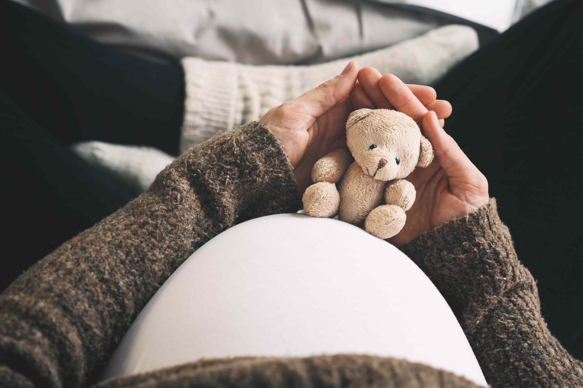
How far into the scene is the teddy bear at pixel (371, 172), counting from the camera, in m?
The z-distance from the camera to the teddy bear at pixel (371, 172) is 0.335 metres.

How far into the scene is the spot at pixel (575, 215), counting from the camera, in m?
The z-distance from the camera to the spot at pixel (575, 215) is 0.393 metres.

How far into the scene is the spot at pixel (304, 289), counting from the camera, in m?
The z-distance from the camera to the spot at pixel (304, 289) is 0.272 metres.

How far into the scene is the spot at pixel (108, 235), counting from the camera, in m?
The z-distance from the camera to the spot at pixel (108, 235) is 0.317 metres.

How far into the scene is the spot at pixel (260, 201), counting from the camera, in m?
The z-distance from the camera to the spot at pixel (260, 201) is 0.394 metres.

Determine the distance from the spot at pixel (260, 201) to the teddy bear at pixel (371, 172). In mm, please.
The spot at pixel (260, 201) and the teddy bear at pixel (371, 172) sit about 107 millimetres from each other.

